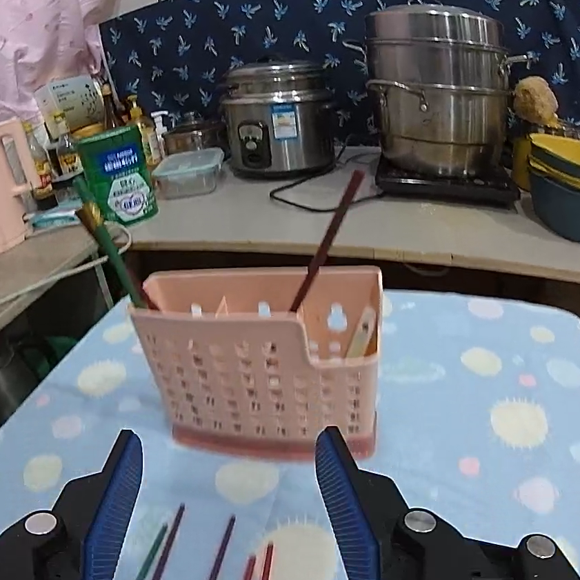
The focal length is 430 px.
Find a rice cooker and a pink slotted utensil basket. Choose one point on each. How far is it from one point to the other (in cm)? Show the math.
Rice cooker: at (281, 117), depth ≈ 79.7 cm
Pink slotted utensil basket: at (267, 369), depth ≈ 30.3 cm
Difference across the image ≈ 48.0 cm
Depth difference = 79.7 - 30.3 = 49.4 cm
Total distance = √(difference across the image² + depth difference²) = √(48.0² + 49.4²) = 68.9 cm
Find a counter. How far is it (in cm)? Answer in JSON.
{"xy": [364, 224], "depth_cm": 65.0}
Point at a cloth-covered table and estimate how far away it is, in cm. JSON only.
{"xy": [536, 424], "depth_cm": 31.7}
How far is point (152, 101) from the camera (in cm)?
119.0
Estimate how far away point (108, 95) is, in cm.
103.0
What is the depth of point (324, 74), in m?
0.797
